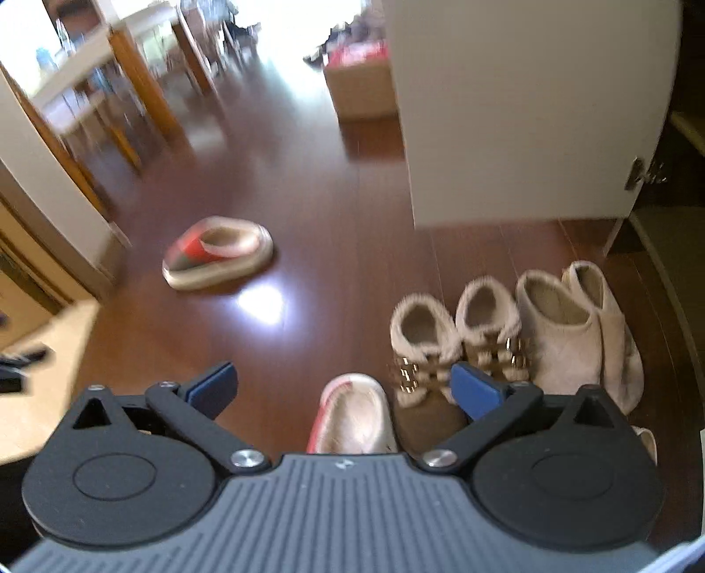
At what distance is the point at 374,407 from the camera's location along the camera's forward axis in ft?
1.375

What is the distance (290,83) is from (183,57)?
36.81 inches

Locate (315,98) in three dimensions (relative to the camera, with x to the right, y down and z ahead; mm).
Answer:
(-141, -757, 1108)

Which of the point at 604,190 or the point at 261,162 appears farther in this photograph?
the point at 261,162

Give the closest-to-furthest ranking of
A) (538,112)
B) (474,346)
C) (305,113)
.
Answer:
(538,112), (474,346), (305,113)

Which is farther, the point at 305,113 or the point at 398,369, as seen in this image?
the point at 305,113

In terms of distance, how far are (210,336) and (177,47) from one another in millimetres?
2136

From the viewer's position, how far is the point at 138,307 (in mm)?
686

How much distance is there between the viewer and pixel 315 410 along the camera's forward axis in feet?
1.547

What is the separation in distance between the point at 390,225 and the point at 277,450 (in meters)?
0.460

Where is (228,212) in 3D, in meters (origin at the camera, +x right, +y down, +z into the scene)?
(-0.321, -0.212, 0.798)

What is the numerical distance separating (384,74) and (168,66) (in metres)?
1.733

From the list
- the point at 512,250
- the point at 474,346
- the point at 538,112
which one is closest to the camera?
the point at 538,112

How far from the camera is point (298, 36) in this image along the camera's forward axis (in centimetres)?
202.2

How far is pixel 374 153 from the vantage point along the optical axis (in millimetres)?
801

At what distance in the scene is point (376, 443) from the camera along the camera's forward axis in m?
0.379

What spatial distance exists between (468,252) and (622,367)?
0.336m

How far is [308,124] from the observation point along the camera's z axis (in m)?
0.978

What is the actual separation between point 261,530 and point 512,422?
0.195ft

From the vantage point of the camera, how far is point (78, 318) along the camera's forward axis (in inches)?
28.55

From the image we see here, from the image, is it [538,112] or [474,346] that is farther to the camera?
[474,346]

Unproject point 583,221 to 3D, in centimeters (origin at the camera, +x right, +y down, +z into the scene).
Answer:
(48.0, -15.1, 54.7)

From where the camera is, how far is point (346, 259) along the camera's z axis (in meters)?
0.620
